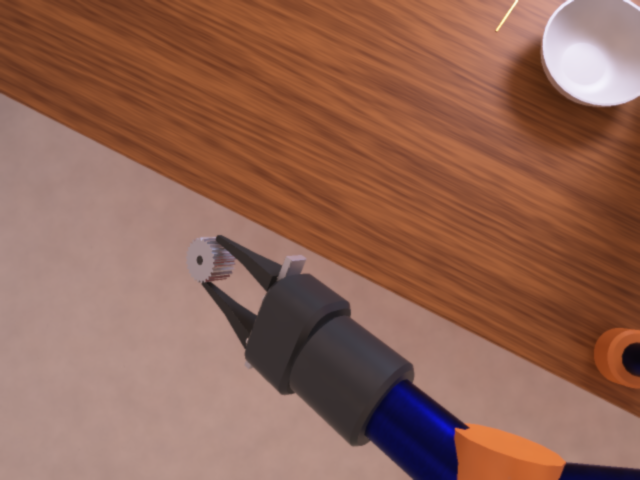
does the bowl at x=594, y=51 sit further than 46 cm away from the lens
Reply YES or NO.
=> YES
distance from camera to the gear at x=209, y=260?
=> 34.0 cm
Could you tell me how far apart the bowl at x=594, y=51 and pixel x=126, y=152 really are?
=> 65.0 cm
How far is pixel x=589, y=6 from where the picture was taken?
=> 59.7 cm
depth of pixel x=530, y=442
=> 24.1 cm
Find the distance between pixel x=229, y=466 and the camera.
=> 117.4 cm
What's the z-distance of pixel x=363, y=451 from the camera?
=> 118.1 cm
